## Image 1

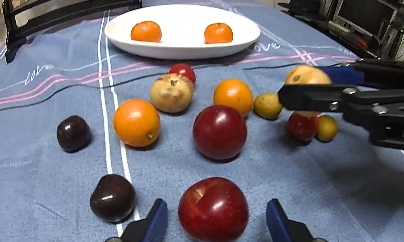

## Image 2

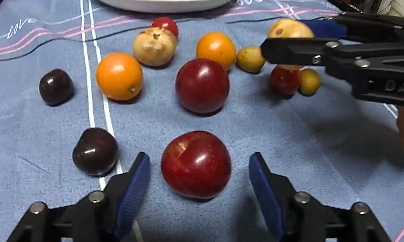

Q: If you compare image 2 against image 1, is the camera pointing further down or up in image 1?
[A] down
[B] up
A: B
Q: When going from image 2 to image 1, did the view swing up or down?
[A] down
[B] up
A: B
